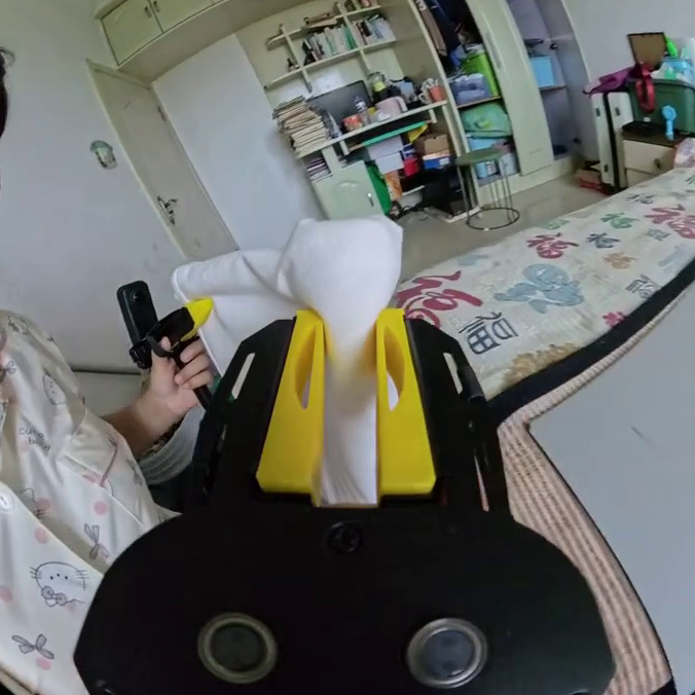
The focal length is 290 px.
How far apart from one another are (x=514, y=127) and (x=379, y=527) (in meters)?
3.326

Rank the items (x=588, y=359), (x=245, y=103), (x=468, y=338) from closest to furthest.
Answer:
(x=588, y=359), (x=468, y=338), (x=245, y=103)

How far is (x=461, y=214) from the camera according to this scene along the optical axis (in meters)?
2.526

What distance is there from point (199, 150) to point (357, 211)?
177.6 centimetres

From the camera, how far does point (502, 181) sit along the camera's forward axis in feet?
7.797

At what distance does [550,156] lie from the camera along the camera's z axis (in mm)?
2215

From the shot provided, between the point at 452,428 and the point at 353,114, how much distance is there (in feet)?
10.183

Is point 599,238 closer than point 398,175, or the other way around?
point 599,238

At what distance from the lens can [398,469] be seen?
6.6 centimetres

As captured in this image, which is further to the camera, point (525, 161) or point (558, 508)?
point (525, 161)

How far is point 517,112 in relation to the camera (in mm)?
1918

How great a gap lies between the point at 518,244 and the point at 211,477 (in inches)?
36.99

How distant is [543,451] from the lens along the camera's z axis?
34.3 centimetres

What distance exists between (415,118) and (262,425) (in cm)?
304.7

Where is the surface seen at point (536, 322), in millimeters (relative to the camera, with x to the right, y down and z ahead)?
(384, -44, 516)

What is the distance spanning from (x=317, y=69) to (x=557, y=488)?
341.3cm

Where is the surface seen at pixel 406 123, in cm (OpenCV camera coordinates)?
(56.5, -206.4, 216.1)

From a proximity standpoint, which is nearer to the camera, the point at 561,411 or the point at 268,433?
the point at 268,433

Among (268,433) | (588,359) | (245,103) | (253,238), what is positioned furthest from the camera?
(253,238)

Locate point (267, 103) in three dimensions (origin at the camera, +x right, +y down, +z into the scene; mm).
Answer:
(-797, -2393, 2158)

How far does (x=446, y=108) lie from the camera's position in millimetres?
1980

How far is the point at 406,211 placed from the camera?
9.871 feet

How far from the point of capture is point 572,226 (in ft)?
2.323
